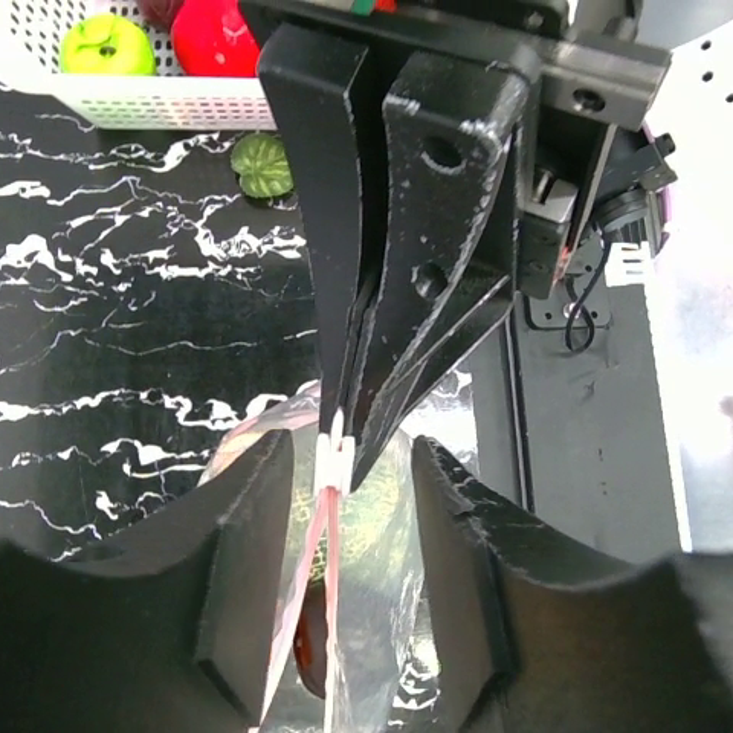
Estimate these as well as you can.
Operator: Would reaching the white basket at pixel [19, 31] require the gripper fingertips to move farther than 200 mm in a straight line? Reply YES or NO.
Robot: YES.
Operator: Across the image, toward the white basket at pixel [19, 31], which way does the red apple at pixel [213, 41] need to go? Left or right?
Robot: left
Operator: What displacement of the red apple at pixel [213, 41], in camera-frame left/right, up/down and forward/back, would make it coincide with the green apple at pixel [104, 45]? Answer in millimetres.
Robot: left: 77; down: 6; back: 8
